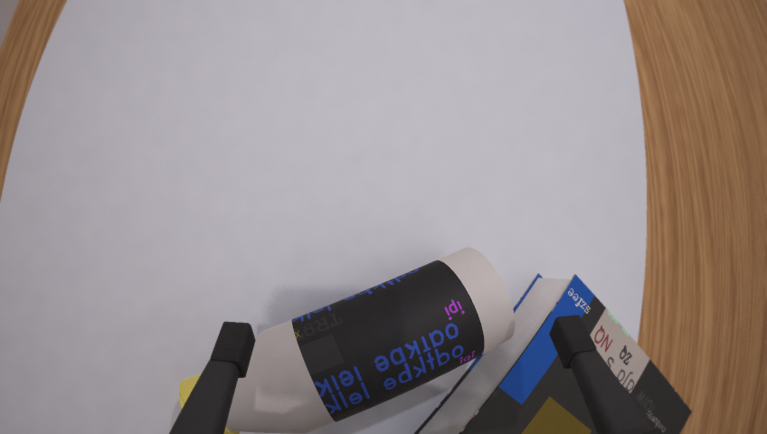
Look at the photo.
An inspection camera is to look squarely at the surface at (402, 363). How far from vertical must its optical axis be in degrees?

11°

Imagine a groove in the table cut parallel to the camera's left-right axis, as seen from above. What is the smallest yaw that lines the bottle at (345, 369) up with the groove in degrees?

22°

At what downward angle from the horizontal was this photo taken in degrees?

77°

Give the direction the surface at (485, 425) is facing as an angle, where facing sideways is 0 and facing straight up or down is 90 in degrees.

90°

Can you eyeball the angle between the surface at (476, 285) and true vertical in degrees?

63°

